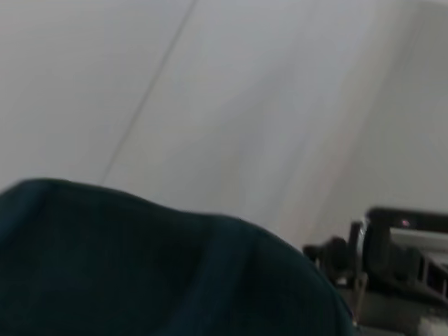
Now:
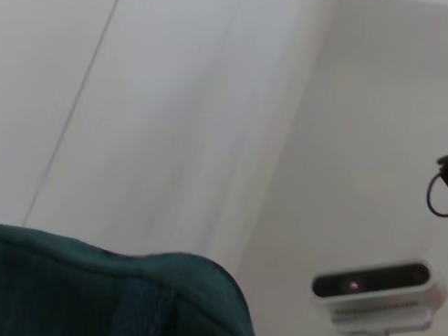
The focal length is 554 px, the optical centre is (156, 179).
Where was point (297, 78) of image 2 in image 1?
[366, 84]
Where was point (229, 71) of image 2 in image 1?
[295, 73]
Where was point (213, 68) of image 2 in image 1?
[279, 69]
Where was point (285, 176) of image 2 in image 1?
[345, 183]
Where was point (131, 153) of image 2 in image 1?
[193, 146]
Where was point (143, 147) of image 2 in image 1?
[204, 140]
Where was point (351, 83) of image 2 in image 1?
[423, 93]
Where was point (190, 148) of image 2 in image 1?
[250, 145]
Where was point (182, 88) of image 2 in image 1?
[247, 86]
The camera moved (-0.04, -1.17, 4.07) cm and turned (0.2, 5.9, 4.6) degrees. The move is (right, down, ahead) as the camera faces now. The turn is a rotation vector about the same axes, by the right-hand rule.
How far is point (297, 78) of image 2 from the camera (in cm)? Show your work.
Match in image 1: (366, 84)
Lens distortion: small
With the camera's turn undone = (366, 84) rotated by (-0.2, -5.9, -4.6) degrees = (295, 75)
Disparity in y = 75 - 78 = -3 px, too small to triangulate
Estimated depth ≈ 160.5 cm
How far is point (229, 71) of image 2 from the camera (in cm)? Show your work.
Match in image 1: (295, 73)
Lens distortion: small
With the camera's turn undone = (295, 73) rotated by (-0.2, -5.9, -4.6) degrees = (227, 69)
Disparity in x = 227 - 229 = -2 px, too small to triangulate
Estimated depth ≈ 113.0 cm
